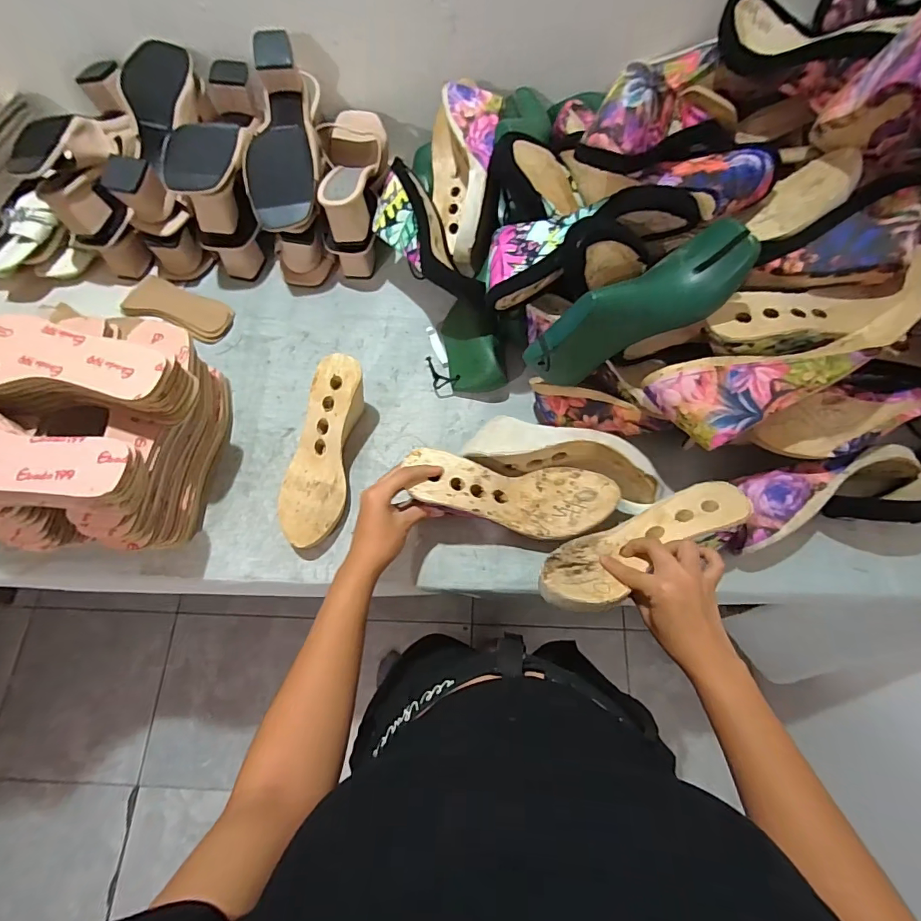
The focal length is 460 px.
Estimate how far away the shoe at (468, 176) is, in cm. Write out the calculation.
Opposite edges: (492, 91), (462, 273)
Actual span parallel to the image plane ~ 24.2 cm
Apparent span = sqrt((492 - 462)**2 + (273 - 91)**2) = 184 px
Distance = focal length * actual span / apparent span = 460 * 24.2 / 184 = 60.5 cm
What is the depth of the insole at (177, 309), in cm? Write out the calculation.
Opposite edges: (129, 291), (231, 327)
Actual span parallel to the image plane ~ 15.8 cm
Apparent span = sqrt((231 - 129)**2 + (327 - 291)**2) = 108 px
Distance = focal length * actual span / apparent span = 460 * 15.8 / 108 = 67.3 cm
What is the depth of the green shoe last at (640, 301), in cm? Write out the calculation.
Opposite edges: (531, 369), (760, 243)
Actual span parallel to the image plane ~ 26.3 cm
Apparent span = sqrt((760 - 531)**2 + (369 - 243)**2) = 261 px
Distance = focal length * actual span / apparent span = 460 * 26.3 / 261 = 46.4 cm
